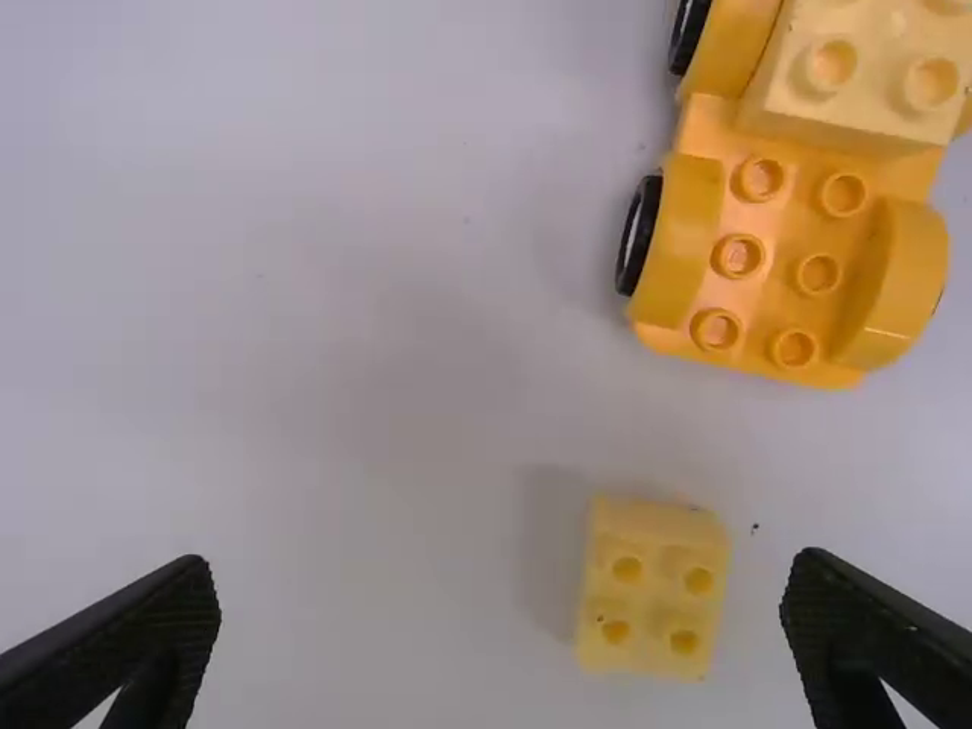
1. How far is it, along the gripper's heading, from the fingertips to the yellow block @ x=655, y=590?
Still 32 mm.
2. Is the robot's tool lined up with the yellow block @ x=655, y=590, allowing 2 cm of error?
No
